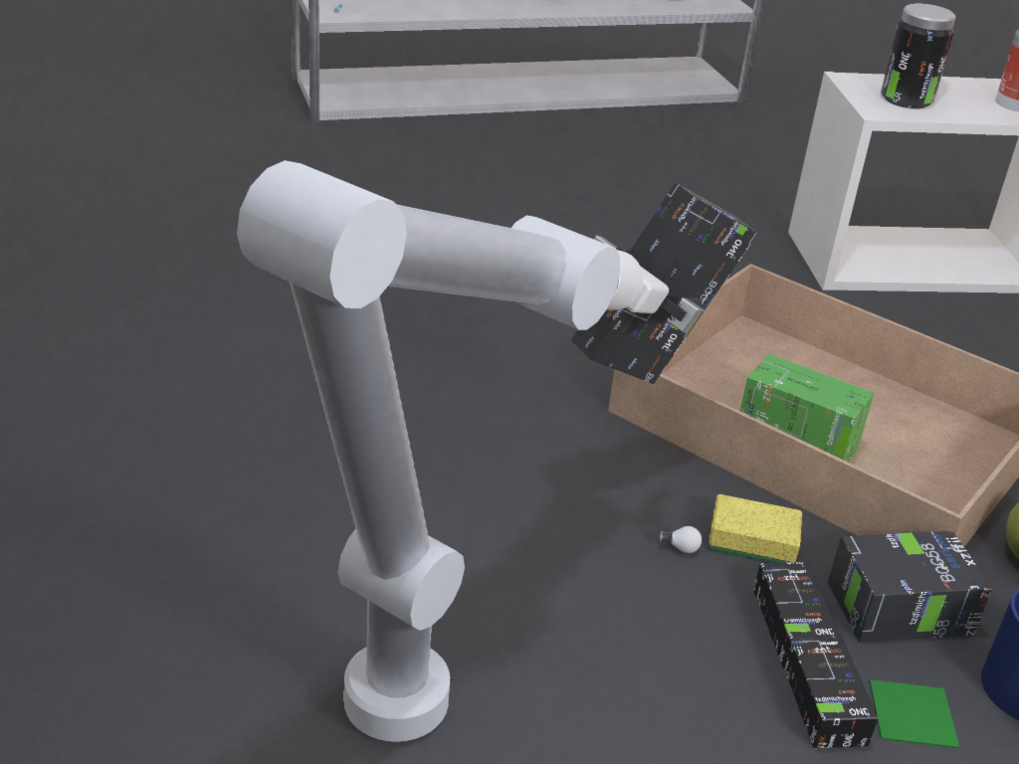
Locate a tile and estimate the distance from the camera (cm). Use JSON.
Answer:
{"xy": [914, 714], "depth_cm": 110.2}

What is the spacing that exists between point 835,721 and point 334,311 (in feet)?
1.875

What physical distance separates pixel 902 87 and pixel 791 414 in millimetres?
515

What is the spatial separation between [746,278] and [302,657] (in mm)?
785

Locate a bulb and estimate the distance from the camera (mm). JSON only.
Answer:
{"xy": [683, 539], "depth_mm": 1243}

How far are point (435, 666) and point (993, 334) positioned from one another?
960mm

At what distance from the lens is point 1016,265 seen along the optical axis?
1800 mm

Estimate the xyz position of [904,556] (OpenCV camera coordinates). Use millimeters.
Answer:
(366, 162, 1186)

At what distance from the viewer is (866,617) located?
1.156 m

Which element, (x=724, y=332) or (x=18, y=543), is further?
(x=724, y=332)

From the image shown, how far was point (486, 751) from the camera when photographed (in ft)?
3.402

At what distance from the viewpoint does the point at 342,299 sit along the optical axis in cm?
72.3

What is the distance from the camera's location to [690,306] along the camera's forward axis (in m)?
1.121

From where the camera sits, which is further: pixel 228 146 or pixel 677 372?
pixel 228 146

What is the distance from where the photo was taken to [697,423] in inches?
54.08

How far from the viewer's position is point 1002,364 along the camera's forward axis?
1.599m

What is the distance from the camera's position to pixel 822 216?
1.726 m

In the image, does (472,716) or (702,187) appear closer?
(472,716)

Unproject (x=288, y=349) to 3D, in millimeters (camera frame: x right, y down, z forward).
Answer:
(-261, -38, 1503)
